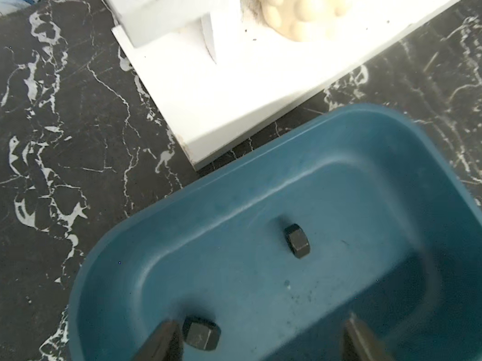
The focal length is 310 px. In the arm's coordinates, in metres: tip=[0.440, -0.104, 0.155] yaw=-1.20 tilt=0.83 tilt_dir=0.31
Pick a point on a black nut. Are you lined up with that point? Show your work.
Black nut: at (298, 242)
Where the gripper would land if lowered vertically: (251, 306)
Gap right in the picture ~ 0.033 m
Gap up in the picture ~ 0.041 m
Picture right, in the arm's axes = (cos(yaw), sin(yaw)) = (cos(-1.20), sin(-1.20)) = (0.362, -0.932)
Picture up, in the arm's axes = (-sin(yaw), cos(yaw)) = (0.932, 0.362)
Move = gap right * picture right + gap up * picture up = 0.033 * (0.362, -0.932) + 0.041 * (0.932, 0.362) = (0.050, -0.016) m
Target = tip + move = (0.440, -0.104) + (0.050, -0.016) = (0.490, -0.120) m
Length of the move = sqrt(0.050**2 + (-0.016)**2) = 0.052 m
Lined up (within 0.02 m)? 0.052 >= 0.02, so no
